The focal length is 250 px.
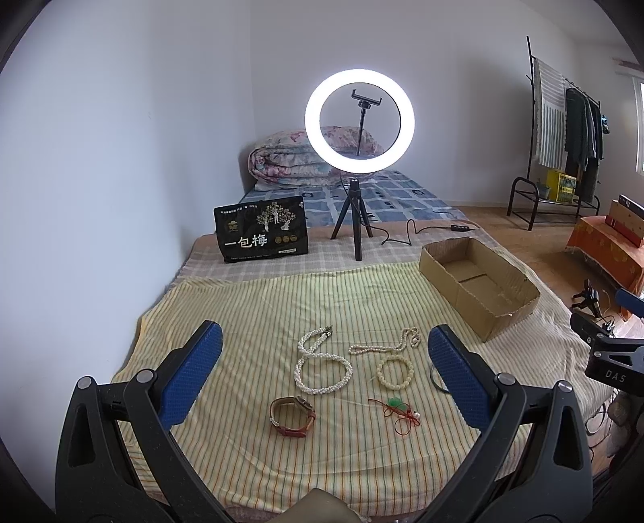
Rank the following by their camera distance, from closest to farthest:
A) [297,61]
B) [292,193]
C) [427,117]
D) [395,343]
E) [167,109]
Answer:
[395,343] < [167,109] < [292,193] < [297,61] < [427,117]

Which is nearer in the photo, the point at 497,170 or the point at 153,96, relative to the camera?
the point at 153,96

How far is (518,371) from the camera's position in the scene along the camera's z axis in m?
0.279

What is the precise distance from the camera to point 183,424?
9.65 inches

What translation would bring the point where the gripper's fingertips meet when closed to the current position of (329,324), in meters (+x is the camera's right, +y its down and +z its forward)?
(0.011, 0.090, 0.299)

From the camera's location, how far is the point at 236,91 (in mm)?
1094

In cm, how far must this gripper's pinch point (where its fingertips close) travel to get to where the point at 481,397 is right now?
9.0

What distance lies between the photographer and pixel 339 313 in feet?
1.489

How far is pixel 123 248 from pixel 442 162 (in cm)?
208.9

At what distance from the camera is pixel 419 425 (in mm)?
250

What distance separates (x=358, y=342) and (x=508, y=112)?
94.60 inches

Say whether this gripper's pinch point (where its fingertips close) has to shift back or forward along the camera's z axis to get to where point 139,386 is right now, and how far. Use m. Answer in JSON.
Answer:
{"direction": "back", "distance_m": 0.075}

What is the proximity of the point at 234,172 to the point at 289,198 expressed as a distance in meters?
0.694

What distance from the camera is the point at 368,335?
399 mm

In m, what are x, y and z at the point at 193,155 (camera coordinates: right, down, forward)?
(-0.430, -0.329, 0.699)

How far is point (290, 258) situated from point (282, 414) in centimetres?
41.5

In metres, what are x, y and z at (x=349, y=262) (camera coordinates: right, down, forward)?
(0.065, 0.020, 0.616)

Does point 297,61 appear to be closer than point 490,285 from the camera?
No

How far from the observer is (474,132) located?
1.617m

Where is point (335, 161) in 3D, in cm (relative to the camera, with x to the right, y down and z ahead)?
(3.0, -22.0, 56.5)

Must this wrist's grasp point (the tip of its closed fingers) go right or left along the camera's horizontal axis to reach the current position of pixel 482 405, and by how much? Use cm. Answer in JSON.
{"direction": "right", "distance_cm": 5.1}

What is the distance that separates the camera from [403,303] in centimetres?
46.4

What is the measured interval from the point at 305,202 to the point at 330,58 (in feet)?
3.946

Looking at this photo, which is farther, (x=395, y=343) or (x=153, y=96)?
(x=153, y=96)

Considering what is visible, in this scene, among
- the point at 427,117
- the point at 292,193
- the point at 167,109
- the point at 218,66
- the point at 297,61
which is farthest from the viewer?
the point at 427,117

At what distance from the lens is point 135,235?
42.5 centimetres

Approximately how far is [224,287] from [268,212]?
21.8cm
